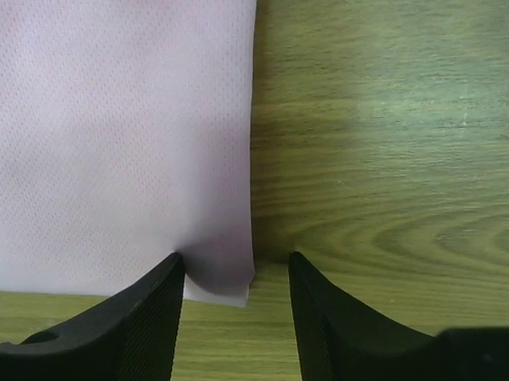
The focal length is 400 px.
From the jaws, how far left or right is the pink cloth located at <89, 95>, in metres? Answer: 0.044 m left
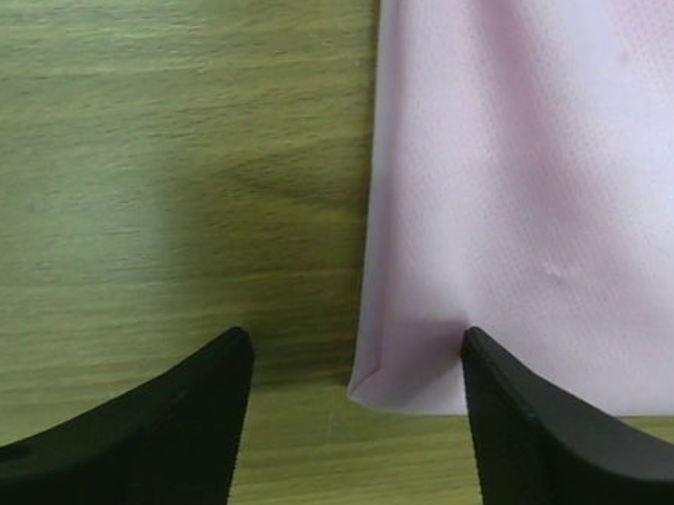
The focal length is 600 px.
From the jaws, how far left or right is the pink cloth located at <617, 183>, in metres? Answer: 0.065 m right
